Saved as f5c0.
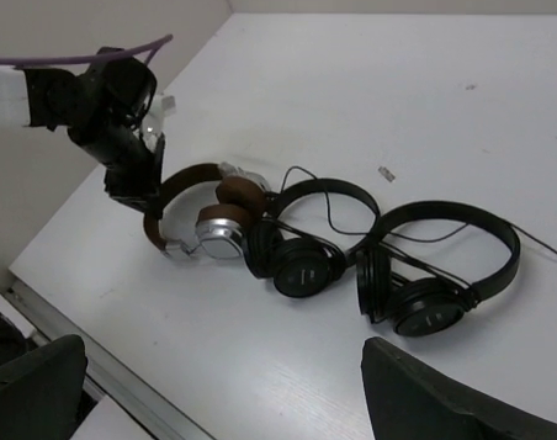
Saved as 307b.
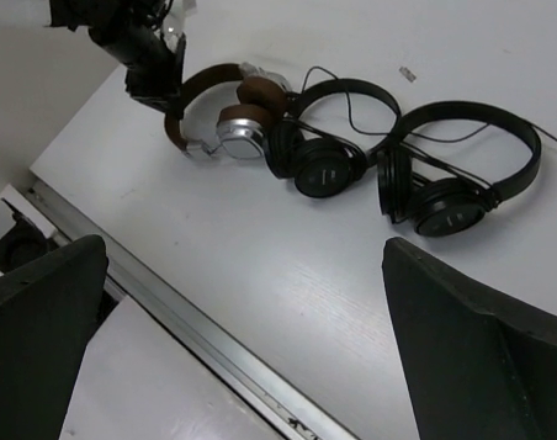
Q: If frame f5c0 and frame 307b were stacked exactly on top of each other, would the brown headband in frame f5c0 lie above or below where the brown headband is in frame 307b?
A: below
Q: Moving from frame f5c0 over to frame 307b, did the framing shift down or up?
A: down
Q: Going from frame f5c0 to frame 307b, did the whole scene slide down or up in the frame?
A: up
